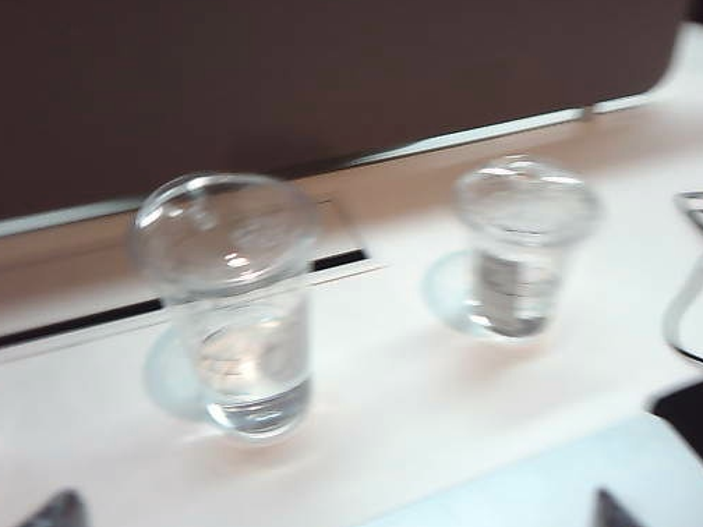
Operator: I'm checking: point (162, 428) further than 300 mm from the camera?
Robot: yes
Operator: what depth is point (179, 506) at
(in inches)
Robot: Depth: 14.4 in.
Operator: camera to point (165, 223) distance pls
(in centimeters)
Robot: Approximately 33.0 cm.
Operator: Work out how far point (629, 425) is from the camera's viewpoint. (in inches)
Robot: It's 14.5 in away.
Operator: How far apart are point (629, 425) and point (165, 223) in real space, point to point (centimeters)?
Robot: About 28.8 cm, straight-line.
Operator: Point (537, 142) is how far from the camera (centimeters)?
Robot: About 66.8 cm.
